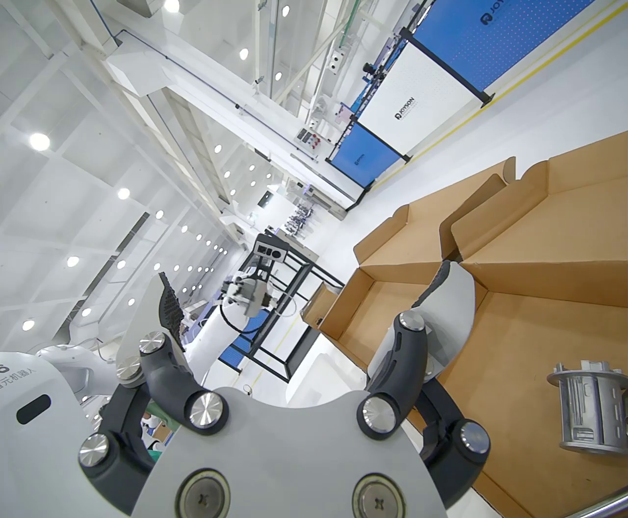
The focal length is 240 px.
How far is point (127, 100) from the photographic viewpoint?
2660 mm

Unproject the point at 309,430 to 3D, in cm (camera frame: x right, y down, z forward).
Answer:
(0.2, 4.5, 5.8)

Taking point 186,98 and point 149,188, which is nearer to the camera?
point 186,98

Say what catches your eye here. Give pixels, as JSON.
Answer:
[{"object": "metal housing", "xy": [587, 413]}]

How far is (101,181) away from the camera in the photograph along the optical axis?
3.009 metres

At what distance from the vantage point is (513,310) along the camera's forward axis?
286 millimetres

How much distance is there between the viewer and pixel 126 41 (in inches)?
83.16

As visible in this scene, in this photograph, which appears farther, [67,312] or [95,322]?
[95,322]

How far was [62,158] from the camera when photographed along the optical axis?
2423mm

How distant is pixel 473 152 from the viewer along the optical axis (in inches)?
81.34

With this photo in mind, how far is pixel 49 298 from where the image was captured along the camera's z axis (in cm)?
314.8

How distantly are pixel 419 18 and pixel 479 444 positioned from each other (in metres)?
3.565

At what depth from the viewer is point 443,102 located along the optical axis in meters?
2.829

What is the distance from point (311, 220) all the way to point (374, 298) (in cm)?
432.4

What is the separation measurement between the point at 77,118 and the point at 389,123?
3973 millimetres

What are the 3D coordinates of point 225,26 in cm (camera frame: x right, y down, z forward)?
(-105.2, -320.8, 314.8)

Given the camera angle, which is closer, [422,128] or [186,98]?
[186,98]

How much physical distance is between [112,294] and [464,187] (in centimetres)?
551.3
